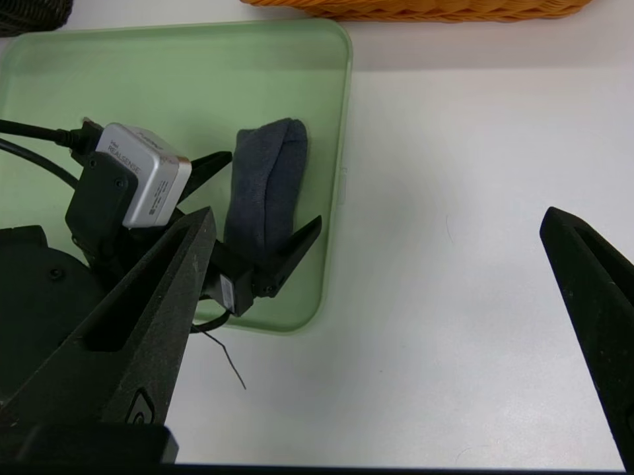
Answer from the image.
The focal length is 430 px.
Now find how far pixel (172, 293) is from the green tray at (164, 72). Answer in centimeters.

~39.2 centimeters

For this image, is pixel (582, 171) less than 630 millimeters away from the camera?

yes

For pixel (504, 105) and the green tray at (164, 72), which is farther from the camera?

the green tray at (164, 72)

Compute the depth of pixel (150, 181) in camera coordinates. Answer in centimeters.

~21.3 centimeters

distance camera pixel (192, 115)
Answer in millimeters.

~405 millimeters

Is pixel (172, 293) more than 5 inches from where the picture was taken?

no

